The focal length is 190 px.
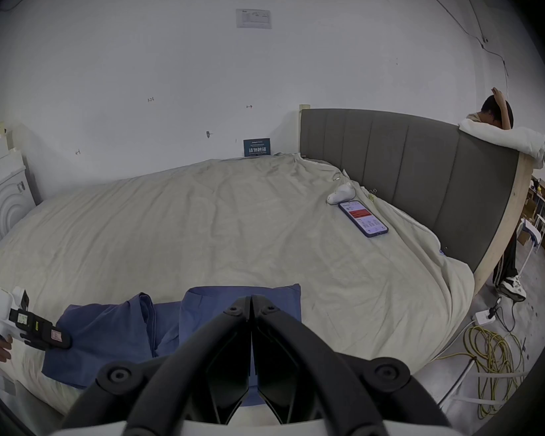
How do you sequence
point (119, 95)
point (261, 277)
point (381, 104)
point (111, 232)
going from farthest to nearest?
1. point (381, 104)
2. point (119, 95)
3. point (111, 232)
4. point (261, 277)

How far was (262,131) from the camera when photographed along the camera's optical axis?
3.734ft

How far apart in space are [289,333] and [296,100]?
1324mm

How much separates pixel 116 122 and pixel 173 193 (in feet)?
2.591

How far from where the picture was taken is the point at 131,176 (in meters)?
1.001

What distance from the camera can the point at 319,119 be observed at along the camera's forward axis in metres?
0.860

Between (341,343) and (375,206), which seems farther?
(375,206)

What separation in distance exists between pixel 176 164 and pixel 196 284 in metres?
1.007

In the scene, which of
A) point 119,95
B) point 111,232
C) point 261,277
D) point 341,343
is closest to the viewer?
point 341,343

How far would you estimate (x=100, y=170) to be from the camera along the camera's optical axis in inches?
35.23

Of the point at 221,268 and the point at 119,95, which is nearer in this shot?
the point at 221,268

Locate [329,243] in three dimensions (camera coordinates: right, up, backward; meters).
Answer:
(0.132, -0.059, -0.422)

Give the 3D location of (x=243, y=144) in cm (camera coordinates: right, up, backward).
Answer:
(-18.1, 47.3, -114.7)

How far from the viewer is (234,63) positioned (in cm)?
87.2

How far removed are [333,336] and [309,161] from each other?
2.630 feet

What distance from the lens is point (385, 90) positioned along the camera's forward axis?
1197 millimetres

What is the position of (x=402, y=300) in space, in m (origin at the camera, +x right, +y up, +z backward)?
(0.243, -0.151, -0.276)

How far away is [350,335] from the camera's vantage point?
0.786 ft

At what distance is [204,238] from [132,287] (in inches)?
7.96

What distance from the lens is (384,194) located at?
54.1 centimetres

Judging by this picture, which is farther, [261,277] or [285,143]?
[285,143]

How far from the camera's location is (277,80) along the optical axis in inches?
39.12

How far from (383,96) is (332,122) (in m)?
1.035
